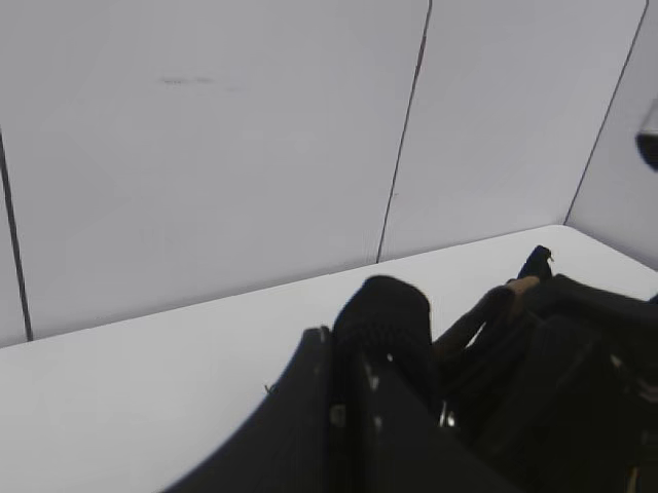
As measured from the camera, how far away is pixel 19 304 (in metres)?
0.451

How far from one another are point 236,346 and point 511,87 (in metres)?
0.464

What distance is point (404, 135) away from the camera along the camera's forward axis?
59.4cm

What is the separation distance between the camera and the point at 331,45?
495 mm

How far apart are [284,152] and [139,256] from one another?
176mm

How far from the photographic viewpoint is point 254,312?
1.767 feet

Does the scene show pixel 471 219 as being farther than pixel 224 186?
Yes

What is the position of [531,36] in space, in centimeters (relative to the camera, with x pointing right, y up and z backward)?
(24.5, 24.2, -62.7)

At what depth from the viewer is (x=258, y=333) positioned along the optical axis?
1.673 ft

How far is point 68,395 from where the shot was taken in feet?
1.375

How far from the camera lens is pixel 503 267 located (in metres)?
0.684

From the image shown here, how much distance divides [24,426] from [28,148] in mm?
216

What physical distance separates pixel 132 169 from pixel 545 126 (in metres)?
0.556

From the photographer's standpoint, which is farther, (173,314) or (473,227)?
(473,227)

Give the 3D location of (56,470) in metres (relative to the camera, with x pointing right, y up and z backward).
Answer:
(-0.196, -0.169, -0.361)

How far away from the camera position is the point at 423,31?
1.776ft
